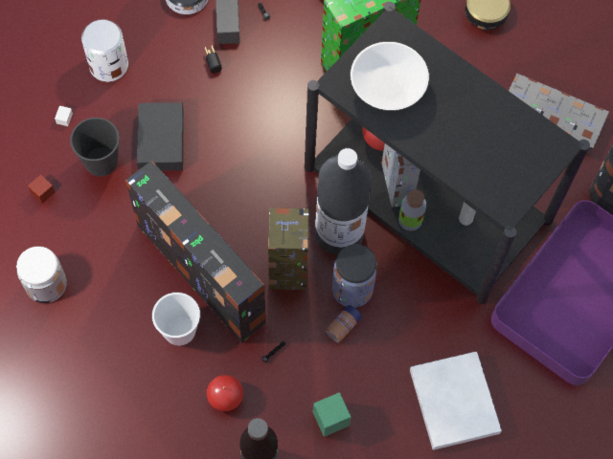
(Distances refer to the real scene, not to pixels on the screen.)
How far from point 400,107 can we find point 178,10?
24.98 inches

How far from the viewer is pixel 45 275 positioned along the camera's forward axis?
7.152 feet

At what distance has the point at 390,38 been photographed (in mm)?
2130

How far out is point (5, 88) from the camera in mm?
2430

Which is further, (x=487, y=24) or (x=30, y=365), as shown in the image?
(x=487, y=24)

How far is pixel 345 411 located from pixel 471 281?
34.1 cm

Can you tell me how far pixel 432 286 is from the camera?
90.18 inches

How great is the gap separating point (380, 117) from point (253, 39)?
50.1 cm

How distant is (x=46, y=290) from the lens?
7.236 ft

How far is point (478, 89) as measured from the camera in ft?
6.875

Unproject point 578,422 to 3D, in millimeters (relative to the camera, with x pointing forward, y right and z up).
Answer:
(2199, 464, -329)

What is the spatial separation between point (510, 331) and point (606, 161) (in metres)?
0.341

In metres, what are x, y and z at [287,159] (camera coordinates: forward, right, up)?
(2.383, -0.035, 0.130)

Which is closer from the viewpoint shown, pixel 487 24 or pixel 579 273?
pixel 579 273

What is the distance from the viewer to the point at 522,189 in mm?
2027

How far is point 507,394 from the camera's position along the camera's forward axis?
2216mm
